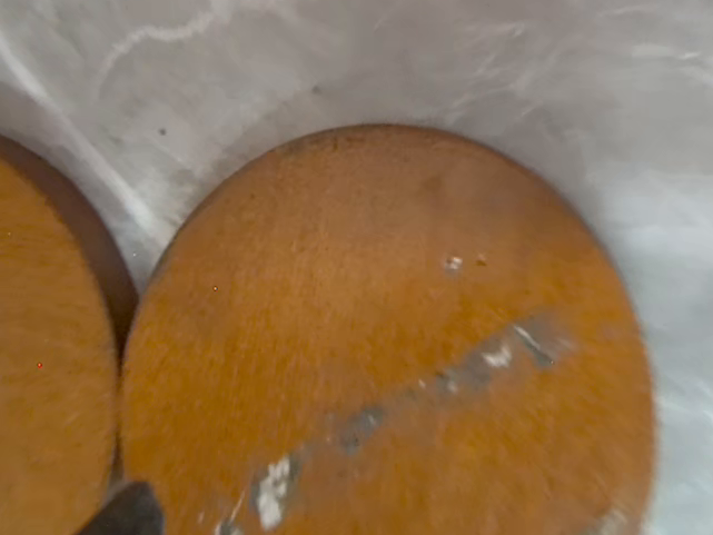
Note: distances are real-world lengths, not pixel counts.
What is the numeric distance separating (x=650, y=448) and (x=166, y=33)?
0.130m

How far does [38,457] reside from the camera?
0.182 meters

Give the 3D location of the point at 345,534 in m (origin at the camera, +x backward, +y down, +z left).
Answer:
(-0.163, 0.047, 0.000)

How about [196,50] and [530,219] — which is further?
[196,50]

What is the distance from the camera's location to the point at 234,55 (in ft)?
0.551

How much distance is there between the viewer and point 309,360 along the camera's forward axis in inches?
6.30

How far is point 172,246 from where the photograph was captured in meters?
0.166

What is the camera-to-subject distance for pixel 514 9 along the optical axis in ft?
0.486

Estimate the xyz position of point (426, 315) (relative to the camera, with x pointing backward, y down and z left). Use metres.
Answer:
(-0.152, 0.008, -0.015)

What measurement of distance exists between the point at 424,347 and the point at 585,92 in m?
0.058

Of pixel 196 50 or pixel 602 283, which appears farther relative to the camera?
pixel 196 50

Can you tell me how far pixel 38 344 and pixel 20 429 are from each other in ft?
0.056

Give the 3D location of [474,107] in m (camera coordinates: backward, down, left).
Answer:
(-0.154, -0.032, -0.025)

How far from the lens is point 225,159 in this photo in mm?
172

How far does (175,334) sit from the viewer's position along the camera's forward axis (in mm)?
168

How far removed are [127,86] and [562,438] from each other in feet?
0.385

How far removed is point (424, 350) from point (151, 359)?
0.057 metres

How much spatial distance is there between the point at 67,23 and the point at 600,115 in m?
0.121

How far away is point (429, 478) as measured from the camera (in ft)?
0.513

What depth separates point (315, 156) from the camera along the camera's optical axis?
0.502ft

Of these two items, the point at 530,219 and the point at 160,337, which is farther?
the point at 160,337
